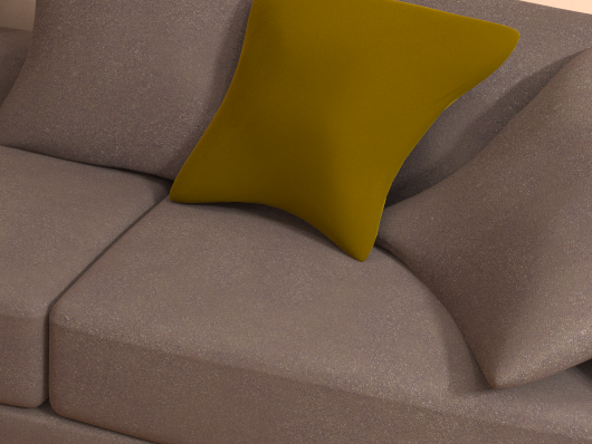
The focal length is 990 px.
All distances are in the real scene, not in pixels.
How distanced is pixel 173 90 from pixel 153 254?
51 centimetres

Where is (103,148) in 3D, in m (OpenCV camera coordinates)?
(-0.47, -0.18, 2.40)

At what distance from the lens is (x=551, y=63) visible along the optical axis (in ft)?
7.07

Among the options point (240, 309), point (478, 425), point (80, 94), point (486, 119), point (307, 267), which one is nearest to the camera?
point (478, 425)

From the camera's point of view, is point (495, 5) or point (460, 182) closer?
point (460, 182)

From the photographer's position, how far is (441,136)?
7.18 feet

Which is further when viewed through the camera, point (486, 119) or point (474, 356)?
point (486, 119)

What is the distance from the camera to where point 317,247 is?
2.05 m

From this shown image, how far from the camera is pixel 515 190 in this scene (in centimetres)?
182

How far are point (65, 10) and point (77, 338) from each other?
39.7 inches

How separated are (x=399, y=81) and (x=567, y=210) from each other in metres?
0.48

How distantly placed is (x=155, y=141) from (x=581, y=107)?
0.98m

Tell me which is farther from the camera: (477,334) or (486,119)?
(486,119)

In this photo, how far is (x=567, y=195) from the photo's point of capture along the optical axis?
1711mm

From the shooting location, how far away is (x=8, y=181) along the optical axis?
7.31ft

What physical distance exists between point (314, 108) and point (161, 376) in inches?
25.4

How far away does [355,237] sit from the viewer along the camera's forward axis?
6.56ft

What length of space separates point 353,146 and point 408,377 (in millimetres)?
539

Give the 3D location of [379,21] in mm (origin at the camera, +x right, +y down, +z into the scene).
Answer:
(172, -419, 2118)

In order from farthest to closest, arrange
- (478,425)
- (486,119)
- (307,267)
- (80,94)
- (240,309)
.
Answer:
(80,94)
(486,119)
(307,267)
(240,309)
(478,425)

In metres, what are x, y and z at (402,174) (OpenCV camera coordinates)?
(0.24, -0.10, 2.24)

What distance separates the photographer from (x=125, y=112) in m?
2.35

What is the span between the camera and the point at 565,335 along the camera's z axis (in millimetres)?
1565
